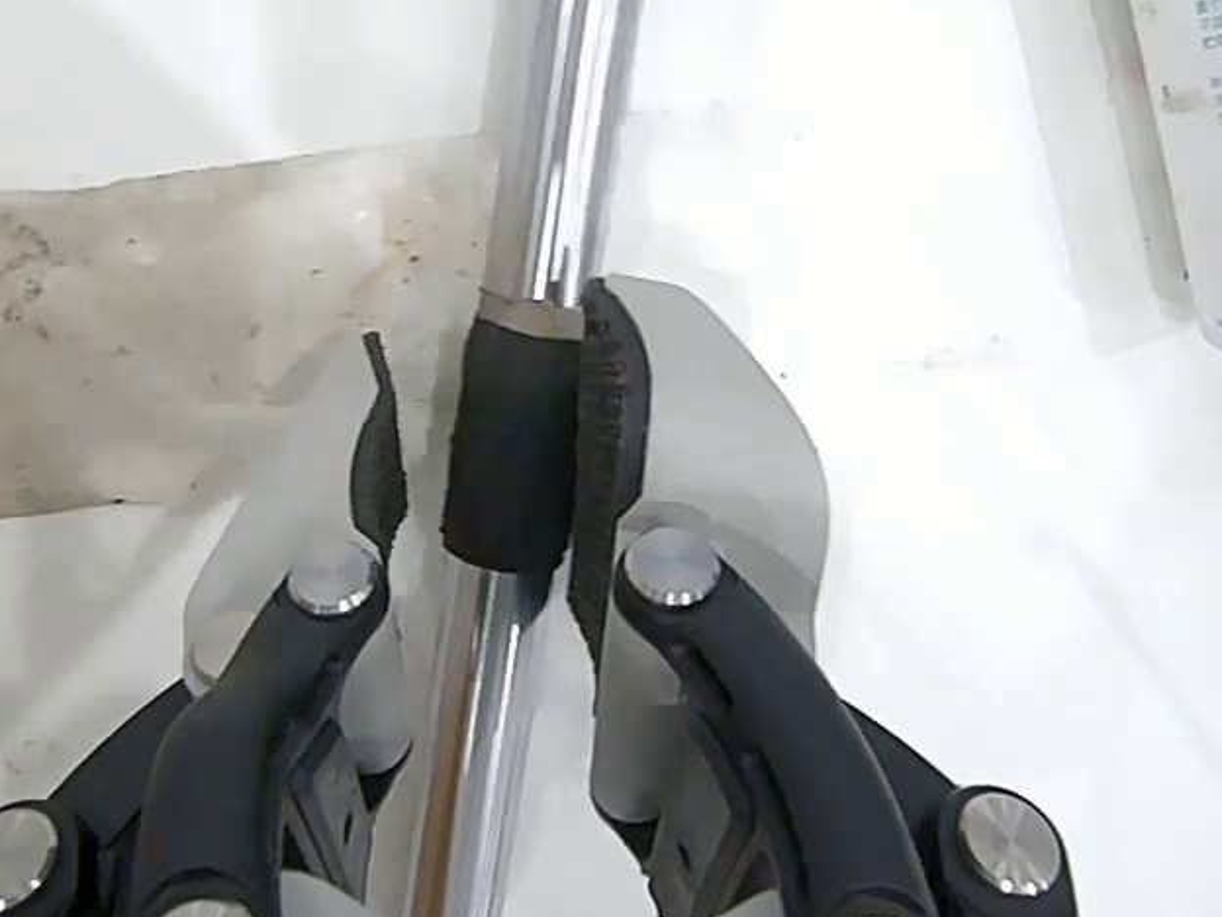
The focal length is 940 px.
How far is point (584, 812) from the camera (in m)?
0.153
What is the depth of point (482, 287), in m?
0.138
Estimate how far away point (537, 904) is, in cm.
15.5
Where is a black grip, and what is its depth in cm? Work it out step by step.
Position in the image: (510, 486)
Edge pixels: (502, 570), (525, 334)
Size in the image = √((525 − 502)² + (570 − 334)²) = 237 px
True size ≈ 3.1 cm
Depth = focal length × true size / size in the image = 940 × 3.1 / 237 = 12.3 cm
